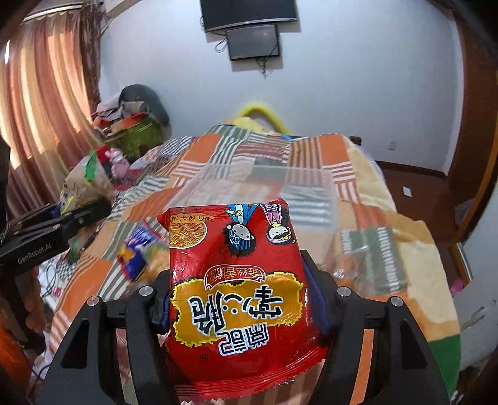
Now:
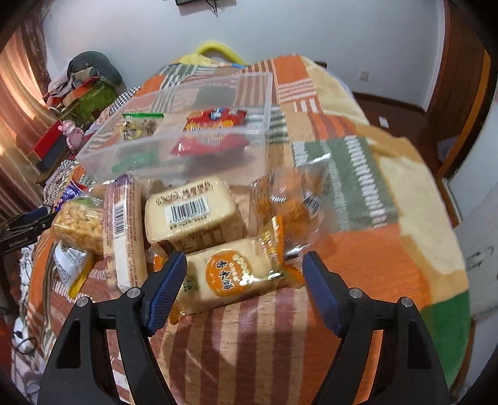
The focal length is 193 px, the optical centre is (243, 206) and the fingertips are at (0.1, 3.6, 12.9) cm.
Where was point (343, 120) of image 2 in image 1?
[376, 210]
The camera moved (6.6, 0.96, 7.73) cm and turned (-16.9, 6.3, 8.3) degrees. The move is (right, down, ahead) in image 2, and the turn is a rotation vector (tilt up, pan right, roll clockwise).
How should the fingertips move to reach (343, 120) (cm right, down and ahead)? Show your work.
In image 1: (376, 210)
Lens distortion: too large to triangulate
Depth by eye: about 23.6 cm
Right of the camera: about 14.8 cm
Down from the camera: about -12.8 cm
Offset = (right, down, depth) - fingertips = (14.8, -12.8, 23.6) - (0.1, 3.6, 12.9) = (14.7, -16.4, 10.7) cm
Between the fingers? no
